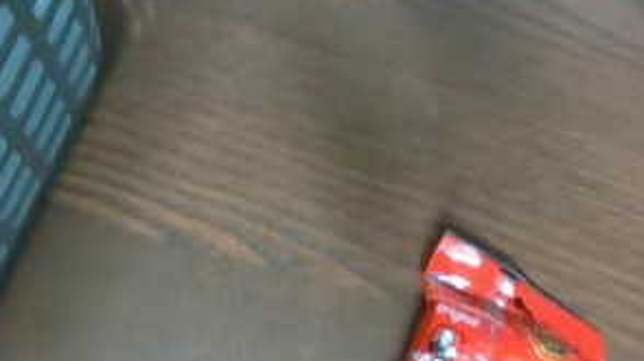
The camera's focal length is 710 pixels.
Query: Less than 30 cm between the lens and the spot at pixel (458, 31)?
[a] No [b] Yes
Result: a
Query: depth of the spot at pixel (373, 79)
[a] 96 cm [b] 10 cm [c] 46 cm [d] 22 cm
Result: c
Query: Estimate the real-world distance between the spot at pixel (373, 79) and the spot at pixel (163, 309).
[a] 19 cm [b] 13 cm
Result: a
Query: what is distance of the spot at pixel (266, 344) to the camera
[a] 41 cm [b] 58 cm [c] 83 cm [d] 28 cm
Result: a
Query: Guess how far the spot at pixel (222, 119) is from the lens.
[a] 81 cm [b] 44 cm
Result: b
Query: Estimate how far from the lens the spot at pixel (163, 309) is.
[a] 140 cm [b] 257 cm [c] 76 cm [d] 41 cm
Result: d
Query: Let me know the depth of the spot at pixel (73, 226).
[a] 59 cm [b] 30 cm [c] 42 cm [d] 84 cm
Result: c
